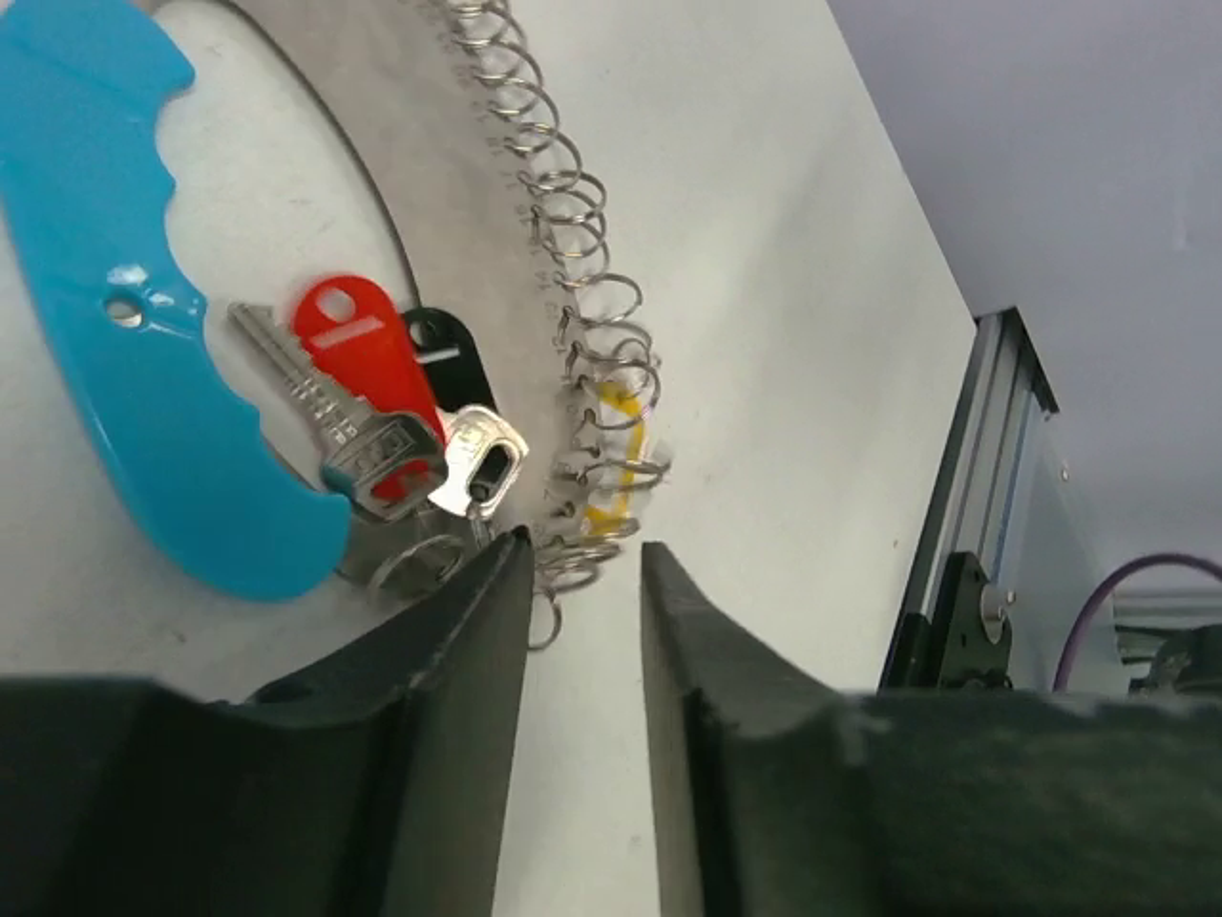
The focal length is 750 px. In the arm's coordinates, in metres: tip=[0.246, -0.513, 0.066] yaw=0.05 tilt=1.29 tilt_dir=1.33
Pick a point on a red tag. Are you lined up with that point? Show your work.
Red tag: pixel (350, 325)
Going straight down, the gripper lands at: (464, 574)
Error right in the picture ~ -0.039 m
Error up in the picture ~ 0.047 m
Picture right, in the arm's axes = (cos(yaw), sin(yaw)) = (cos(0.05), sin(0.05)) = (0.999, 0.050)
Picture up, in the arm's axes = (-sin(yaw), cos(yaw)) = (-0.050, 0.999)
Move = error right * picture right + error up * picture up = -0.039 * (0.999, 0.050) + 0.047 * (-0.050, 0.999) = (-0.041, 0.045) m
Target = tip + move = (0.246, -0.513) + (-0.041, 0.045) = (0.205, -0.468) m
Length of the move = sqrt((-0.041)**2 + 0.045**2) = 0.061 m
Lined up (within 0.02 m)? 0.061 >= 0.02, so no
